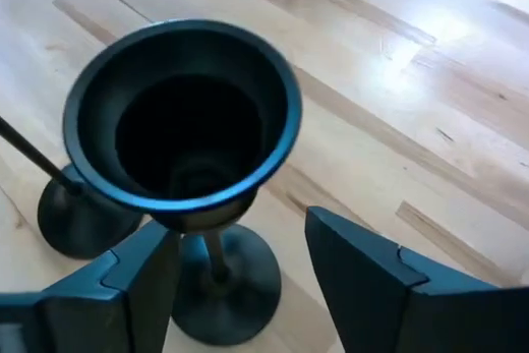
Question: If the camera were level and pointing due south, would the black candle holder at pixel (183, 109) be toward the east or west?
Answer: east

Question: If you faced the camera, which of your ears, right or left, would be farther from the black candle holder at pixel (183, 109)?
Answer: left

